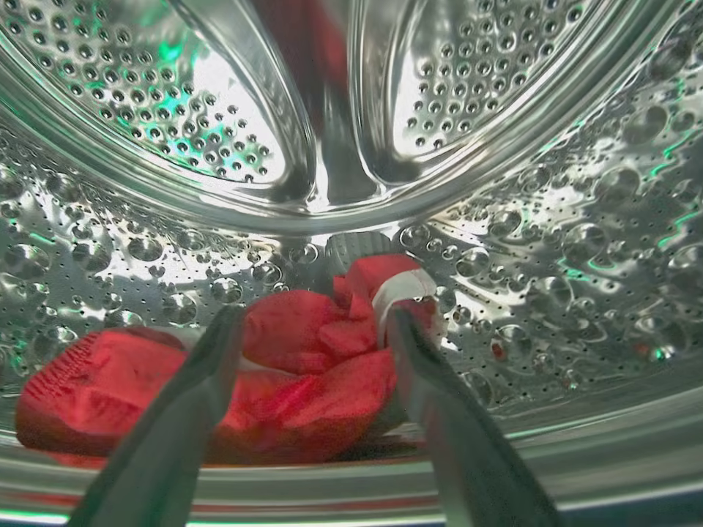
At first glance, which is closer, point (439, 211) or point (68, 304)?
point (68, 304)

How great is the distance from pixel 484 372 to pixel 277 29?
0.905 ft

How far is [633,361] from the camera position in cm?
20.2

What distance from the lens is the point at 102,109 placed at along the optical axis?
0.984 feet

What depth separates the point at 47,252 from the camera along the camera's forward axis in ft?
0.784

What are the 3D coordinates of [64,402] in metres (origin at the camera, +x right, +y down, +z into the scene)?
(-0.115, 0.055, 0.130)

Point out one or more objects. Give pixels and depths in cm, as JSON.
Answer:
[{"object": "drum", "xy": [75, 219], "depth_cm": 26.7}]

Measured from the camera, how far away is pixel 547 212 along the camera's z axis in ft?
0.911

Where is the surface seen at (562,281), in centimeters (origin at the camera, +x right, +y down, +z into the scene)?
(13.9, 1.2, 24.8)

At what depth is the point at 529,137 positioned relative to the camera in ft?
1.053

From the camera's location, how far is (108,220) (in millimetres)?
290

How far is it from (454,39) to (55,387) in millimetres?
327

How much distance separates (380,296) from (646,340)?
0.149 meters

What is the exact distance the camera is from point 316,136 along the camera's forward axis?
1.058 ft

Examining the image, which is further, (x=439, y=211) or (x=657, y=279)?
(x=439, y=211)

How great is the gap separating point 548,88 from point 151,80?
0.323 metres

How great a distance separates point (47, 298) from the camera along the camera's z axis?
0.223m
